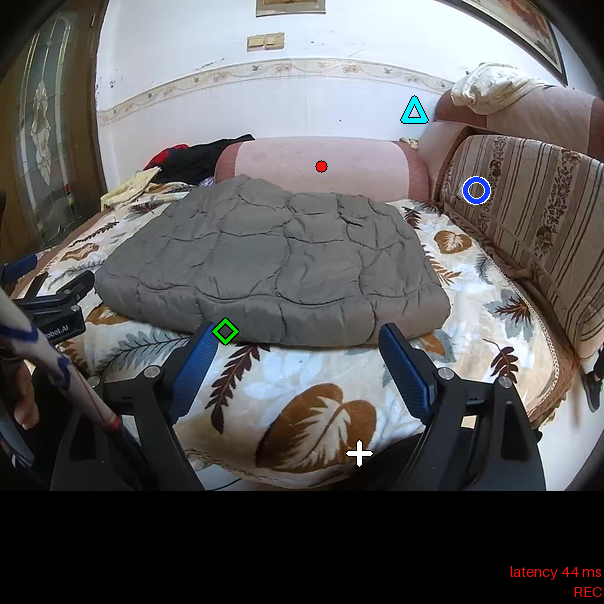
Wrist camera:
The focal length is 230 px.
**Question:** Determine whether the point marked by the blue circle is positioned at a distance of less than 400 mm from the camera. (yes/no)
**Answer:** no

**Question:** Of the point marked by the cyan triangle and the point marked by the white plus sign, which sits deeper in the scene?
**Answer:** the point marked by the cyan triangle

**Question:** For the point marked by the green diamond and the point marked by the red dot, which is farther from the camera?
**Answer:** the point marked by the red dot

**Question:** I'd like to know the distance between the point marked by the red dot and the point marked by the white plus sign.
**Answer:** 778 mm

